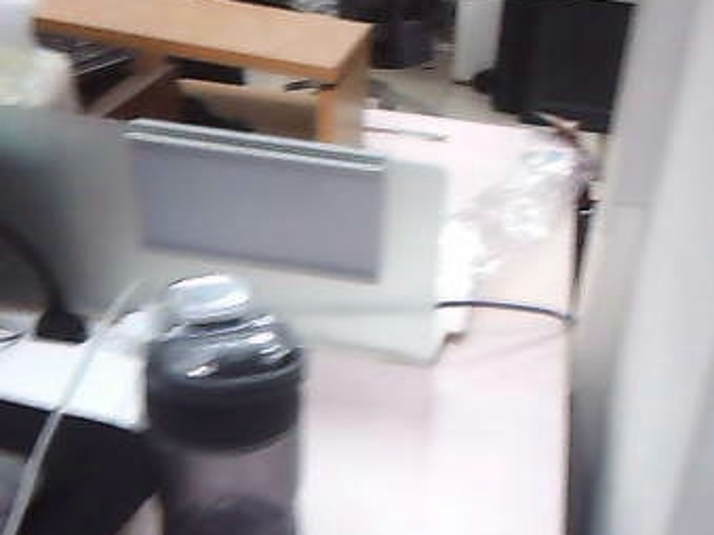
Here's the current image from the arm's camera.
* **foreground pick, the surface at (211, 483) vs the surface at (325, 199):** surface at (211, 483)
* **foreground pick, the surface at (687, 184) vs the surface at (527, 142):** surface at (687, 184)
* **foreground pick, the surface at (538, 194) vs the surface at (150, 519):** surface at (150, 519)
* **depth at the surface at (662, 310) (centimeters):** 53.1
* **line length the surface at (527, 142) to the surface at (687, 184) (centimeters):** 71.1
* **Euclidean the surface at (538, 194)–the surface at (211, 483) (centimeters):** 70.1
